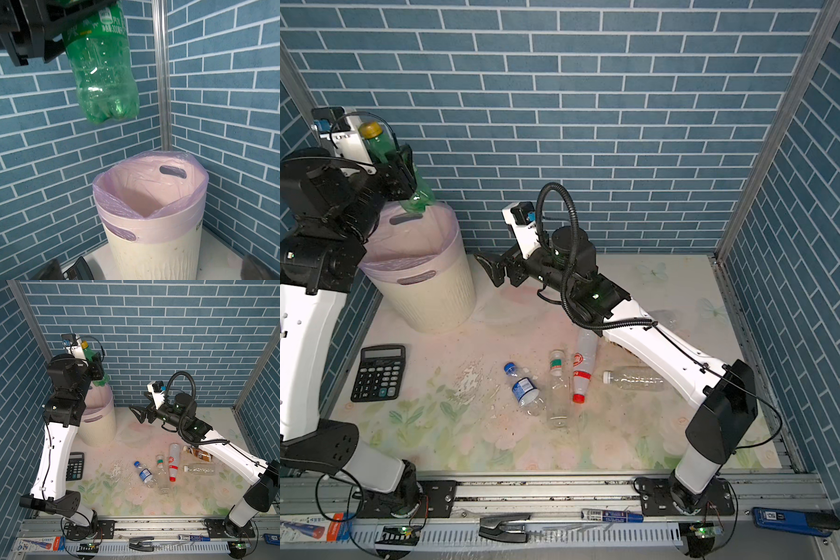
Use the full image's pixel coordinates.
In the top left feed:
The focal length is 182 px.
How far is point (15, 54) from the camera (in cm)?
15.5
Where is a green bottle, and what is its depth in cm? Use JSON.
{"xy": [102, 71], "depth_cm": 16.9}
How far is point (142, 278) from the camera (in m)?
0.400
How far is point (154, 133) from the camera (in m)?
0.729
